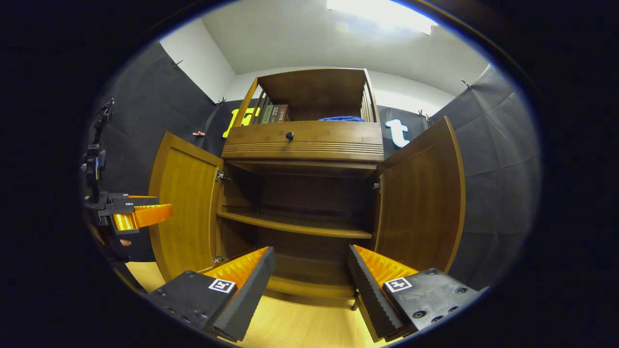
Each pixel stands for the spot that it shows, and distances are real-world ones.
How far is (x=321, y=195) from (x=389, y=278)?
2.285 ft

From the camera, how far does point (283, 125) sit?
483 mm

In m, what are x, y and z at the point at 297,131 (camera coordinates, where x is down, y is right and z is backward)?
(-0.166, -0.042, -0.467)

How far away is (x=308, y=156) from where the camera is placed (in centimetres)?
43.7

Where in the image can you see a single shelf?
(295, 224)

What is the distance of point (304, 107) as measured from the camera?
88.4cm

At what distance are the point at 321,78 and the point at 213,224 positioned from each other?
34.64 inches

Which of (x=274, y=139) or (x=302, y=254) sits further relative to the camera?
(x=302, y=254)

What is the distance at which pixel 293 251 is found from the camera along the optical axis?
73.0 centimetres

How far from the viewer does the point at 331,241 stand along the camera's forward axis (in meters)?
0.715

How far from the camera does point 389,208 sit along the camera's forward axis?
1.112 ft

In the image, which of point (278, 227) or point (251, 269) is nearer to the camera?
point (251, 269)

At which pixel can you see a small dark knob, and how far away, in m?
(289, 136), 0.450 m

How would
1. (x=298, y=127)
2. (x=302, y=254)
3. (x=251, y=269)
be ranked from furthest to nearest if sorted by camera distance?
1. (x=302, y=254)
2. (x=298, y=127)
3. (x=251, y=269)

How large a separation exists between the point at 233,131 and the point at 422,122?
1.323 metres

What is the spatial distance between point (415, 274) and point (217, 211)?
22.91 inches

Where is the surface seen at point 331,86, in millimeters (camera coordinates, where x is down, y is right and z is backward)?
(-548, 109, -683)

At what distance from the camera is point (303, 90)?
73.9 cm

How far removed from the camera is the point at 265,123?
49.9 cm
